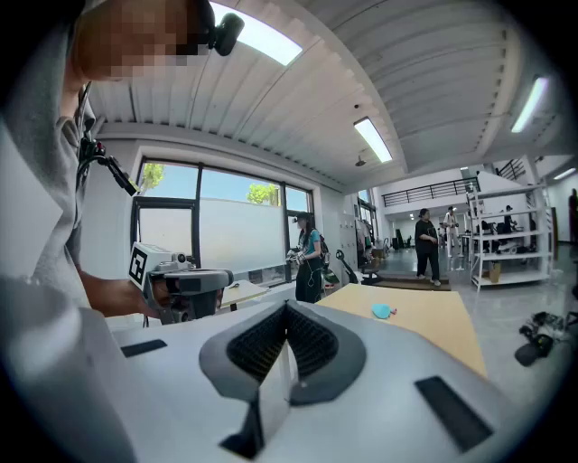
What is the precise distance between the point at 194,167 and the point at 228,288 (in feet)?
6.292

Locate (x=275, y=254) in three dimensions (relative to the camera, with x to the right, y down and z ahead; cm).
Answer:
(-26.6, 40.3, 270.2)

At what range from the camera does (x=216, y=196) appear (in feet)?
6.746

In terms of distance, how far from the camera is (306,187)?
10.759 ft

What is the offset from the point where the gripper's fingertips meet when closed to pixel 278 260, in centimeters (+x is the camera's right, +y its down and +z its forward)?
(-19.1, 48.7, 264.8)

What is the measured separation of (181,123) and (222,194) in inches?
49.05

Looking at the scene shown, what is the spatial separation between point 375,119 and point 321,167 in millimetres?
1581

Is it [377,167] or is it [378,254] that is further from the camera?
[378,254]

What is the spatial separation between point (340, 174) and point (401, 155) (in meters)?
1.548

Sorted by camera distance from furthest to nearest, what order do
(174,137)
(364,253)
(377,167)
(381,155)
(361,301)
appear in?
(364,253) → (377,167) → (381,155) → (174,137) → (361,301)

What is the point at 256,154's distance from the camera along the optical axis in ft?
6.833

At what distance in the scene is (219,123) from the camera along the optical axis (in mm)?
1447

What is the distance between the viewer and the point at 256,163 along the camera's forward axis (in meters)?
2.183

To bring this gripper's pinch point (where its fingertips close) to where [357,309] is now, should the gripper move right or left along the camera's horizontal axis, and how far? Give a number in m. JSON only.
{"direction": "right", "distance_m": 0.468}

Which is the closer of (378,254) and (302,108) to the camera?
(302,108)

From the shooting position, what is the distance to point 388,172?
278.9 cm

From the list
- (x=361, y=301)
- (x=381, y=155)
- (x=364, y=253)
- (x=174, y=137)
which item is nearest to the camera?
(x=361, y=301)

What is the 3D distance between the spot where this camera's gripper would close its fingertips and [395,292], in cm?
126.7

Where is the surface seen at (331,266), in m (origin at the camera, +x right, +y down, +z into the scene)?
(1.005, 0.738, 3.045)

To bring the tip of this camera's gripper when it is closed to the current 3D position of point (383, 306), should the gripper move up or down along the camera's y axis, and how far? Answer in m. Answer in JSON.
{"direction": "down", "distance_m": 0.357}

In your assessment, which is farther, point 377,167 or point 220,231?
point 377,167

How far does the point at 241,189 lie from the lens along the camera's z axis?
2.353 m

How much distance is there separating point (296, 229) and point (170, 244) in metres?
2.408

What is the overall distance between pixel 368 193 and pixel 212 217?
600.3 cm

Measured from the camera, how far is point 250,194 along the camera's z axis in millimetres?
2458

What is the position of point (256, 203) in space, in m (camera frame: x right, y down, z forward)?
(-0.596, -0.594, 2.529)

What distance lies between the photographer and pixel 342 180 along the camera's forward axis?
3.556 meters
